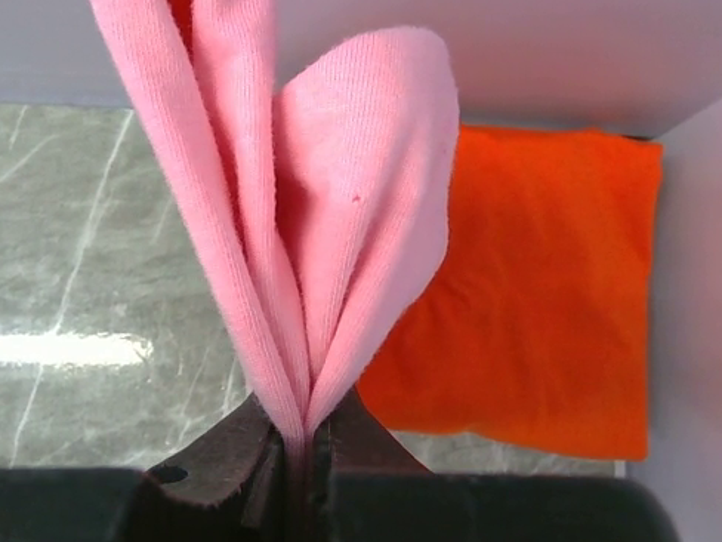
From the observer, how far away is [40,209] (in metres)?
0.36

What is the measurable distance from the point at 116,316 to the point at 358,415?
11.86 inches

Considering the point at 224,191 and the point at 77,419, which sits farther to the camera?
the point at 77,419

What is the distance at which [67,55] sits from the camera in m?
0.31

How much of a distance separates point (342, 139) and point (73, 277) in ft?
1.03

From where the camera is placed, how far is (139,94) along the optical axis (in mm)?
89

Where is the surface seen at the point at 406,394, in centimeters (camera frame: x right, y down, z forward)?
(2.6, 7.1, 33.4)

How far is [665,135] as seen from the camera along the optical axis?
40.5cm

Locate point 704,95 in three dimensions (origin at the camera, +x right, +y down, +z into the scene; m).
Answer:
(0.201, -0.102, 0.351)

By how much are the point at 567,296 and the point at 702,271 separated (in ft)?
0.27

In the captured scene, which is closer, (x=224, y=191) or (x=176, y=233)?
(x=224, y=191)

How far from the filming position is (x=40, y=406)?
347 mm

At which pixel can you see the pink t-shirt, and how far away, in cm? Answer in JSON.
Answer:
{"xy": [335, 166], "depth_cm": 10.2}

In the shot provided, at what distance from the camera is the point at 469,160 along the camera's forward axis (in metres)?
0.37

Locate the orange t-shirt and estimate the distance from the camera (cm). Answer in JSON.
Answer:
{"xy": [527, 285], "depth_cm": 36.4}

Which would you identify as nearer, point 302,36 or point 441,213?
point 441,213

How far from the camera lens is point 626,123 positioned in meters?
0.39

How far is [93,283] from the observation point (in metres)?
0.36

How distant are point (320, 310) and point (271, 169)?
0.085 ft
